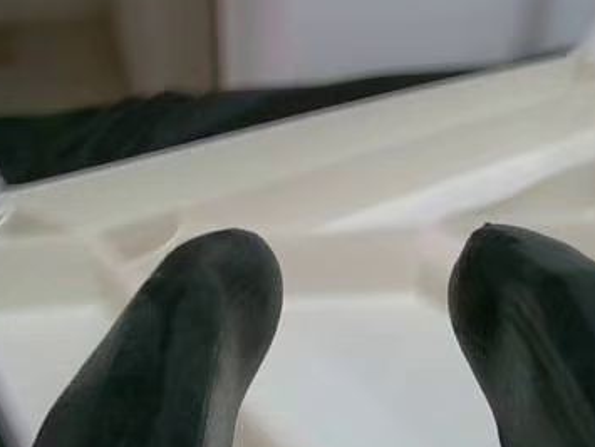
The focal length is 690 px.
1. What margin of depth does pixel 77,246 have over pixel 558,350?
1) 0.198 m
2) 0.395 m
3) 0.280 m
1
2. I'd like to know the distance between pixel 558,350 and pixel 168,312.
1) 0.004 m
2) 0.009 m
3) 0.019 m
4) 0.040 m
4
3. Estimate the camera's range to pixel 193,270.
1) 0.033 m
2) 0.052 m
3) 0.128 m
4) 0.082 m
4
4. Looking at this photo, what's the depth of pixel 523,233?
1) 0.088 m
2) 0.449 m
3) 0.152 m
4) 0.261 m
1
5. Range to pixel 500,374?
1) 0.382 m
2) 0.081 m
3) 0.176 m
2
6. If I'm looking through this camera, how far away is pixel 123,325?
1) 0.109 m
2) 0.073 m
2
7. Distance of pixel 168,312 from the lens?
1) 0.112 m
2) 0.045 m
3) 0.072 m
3
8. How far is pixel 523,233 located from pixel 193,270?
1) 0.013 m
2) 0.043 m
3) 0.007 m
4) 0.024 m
2
